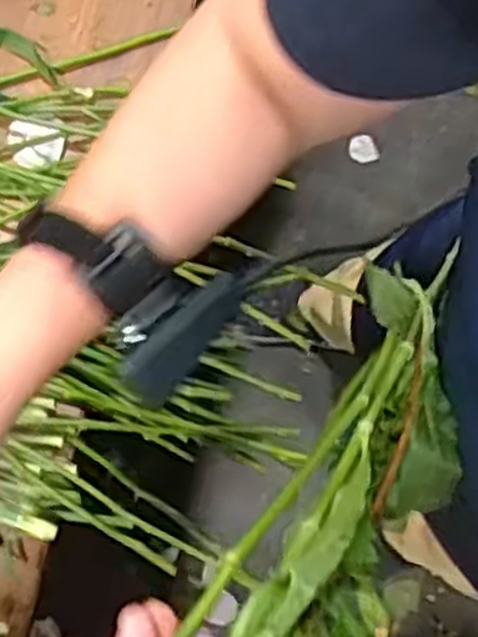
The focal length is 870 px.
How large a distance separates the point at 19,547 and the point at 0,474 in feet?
0.164

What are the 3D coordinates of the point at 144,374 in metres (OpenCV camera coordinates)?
(-0.044, 0.025, 0.400)

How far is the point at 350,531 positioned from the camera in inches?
15.28

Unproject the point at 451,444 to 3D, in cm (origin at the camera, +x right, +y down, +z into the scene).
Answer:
(10.1, 5.9, 45.7)

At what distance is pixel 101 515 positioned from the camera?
58.3 centimetres

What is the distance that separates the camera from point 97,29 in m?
0.672

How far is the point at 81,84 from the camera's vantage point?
26.07 inches

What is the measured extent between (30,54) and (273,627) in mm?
463

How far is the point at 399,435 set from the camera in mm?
455

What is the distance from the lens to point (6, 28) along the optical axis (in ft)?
2.153

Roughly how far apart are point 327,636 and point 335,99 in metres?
0.220

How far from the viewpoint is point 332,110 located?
14.45 inches

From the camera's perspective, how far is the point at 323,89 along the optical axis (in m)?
0.352

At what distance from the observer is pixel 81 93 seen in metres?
0.641

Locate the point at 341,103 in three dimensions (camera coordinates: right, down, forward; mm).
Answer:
(42, -89, 360)
